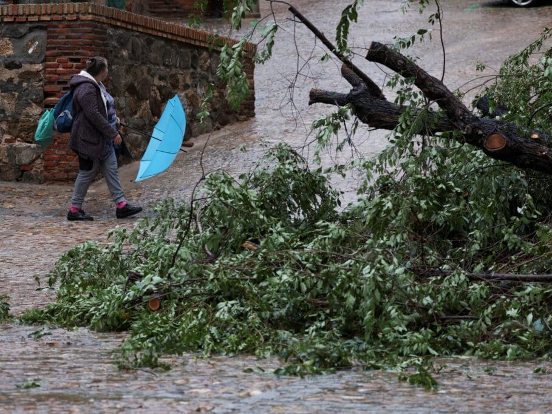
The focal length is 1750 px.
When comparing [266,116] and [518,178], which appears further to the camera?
[266,116]

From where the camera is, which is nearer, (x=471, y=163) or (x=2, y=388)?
(x=2, y=388)

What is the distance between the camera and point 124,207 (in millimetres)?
17630

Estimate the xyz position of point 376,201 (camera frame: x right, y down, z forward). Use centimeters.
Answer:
(59, -3, 1029)

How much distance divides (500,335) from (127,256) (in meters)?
3.80

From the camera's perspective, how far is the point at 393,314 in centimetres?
863

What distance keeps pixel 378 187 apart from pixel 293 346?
409 centimetres

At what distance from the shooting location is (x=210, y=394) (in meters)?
7.00

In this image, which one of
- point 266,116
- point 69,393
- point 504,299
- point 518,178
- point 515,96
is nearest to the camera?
point 69,393

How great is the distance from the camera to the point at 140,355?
8135 millimetres

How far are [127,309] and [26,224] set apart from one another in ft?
23.7

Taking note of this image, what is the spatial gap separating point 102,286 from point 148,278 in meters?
1.61

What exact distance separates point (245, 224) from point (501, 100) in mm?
4044

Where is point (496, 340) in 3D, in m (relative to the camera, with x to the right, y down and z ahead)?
(1.07, 0.65, 8.47)

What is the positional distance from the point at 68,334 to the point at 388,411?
3.39 metres

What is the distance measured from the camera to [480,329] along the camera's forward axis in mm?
8887

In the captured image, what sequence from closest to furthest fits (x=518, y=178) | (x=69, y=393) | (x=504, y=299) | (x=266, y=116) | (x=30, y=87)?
(x=69, y=393) → (x=504, y=299) → (x=518, y=178) → (x=30, y=87) → (x=266, y=116)

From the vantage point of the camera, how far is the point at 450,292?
9.31m

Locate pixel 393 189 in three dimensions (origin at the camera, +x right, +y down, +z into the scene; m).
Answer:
(0.77, -0.12, 11.45)

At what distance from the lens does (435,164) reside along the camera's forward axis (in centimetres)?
1187

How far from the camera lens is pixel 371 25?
34.2 m

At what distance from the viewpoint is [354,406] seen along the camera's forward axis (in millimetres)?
6659

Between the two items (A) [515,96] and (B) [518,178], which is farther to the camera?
(A) [515,96]
